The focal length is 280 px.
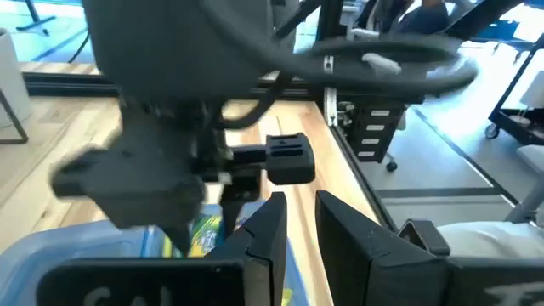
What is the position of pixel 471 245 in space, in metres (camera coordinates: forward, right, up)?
(0.578, 0.417, -0.190)

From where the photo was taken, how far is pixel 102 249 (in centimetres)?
30.3

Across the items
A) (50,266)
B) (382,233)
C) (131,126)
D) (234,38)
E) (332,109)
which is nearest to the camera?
(382,233)

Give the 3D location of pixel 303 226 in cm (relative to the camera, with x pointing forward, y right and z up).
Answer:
(35.7, 3.8, -9.2)

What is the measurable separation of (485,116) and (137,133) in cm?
345.9

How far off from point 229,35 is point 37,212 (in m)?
0.386

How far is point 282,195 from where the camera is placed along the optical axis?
10.2 centimetres

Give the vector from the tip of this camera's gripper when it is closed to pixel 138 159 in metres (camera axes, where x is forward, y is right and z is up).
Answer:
(0.027, -0.078, 0.017)

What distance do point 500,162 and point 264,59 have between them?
2.668 meters

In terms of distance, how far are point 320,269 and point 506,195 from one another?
6.881 feet

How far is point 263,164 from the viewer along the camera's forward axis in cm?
20.2

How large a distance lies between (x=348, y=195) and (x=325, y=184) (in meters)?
0.038

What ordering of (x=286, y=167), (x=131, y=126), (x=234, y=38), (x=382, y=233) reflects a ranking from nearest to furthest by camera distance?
(x=382, y=233) < (x=234, y=38) < (x=131, y=126) < (x=286, y=167)

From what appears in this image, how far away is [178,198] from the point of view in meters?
0.132

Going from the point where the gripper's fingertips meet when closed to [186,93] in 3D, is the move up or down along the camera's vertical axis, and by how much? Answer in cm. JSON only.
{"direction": "up", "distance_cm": 4.3}

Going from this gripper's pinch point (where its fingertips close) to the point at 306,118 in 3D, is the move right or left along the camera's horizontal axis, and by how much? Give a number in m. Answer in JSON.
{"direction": "right", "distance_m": 0.057}

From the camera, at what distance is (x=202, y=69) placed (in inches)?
3.89

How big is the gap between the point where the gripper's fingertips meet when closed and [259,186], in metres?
0.096

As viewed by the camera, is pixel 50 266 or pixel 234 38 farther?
pixel 50 266

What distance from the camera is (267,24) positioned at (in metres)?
0.100

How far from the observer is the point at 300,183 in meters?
0.186

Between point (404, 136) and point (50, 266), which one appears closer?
point (50, 266)

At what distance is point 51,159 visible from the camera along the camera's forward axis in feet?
1.363

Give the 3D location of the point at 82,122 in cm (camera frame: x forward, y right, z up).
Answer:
(50.0, -35.3, 6.1)

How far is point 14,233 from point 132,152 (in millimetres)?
296

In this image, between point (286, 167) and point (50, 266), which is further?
point (50, 266)

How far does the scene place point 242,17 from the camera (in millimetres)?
95
